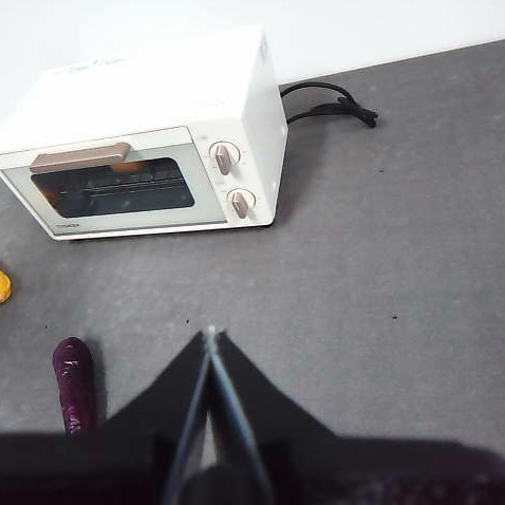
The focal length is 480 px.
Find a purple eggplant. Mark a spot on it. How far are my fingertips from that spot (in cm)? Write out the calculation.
Where the fingertips would meet: pixel (214, 341), depth ≈ 13.4 cm
Purple eggplant: pixel (73, 361), depth ≈ 57.2 cm
Ahead = object depth − fingertip depth = 57.2 − 13.4 = 43.8 cm
Right of the fingertips ≈ -16.9 cm
Down from the fingertips ≈ 10.8 cm
Total distance = √(ahead² + right² + down²) = √(43.8² + (-16.9)² + 10.8²) = 48.2 cm
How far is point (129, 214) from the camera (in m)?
0.671
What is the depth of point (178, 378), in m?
0.099
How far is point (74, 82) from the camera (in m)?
0.684
